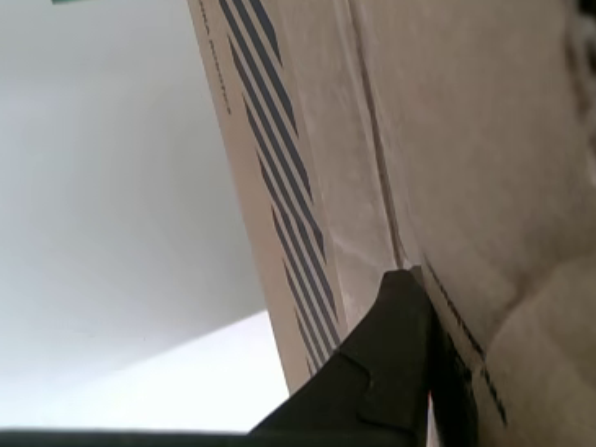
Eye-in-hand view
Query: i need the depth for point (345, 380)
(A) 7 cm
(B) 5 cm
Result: A
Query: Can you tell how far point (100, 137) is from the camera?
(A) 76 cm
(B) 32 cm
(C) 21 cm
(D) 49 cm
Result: B
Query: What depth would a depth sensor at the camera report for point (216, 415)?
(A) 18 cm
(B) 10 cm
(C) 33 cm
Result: C
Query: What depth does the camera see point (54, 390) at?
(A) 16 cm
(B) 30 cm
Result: B
